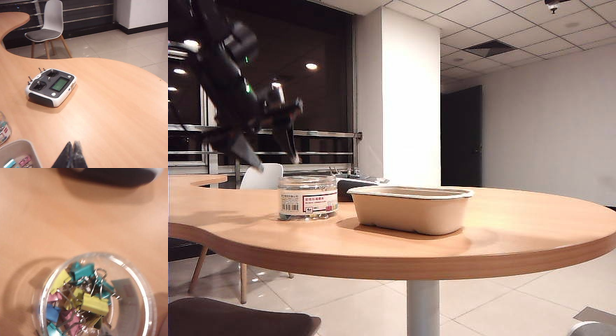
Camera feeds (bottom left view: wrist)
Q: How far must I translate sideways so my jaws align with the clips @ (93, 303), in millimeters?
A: right by 36 millimeters
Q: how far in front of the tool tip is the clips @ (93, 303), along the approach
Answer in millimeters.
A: 64 millimeters
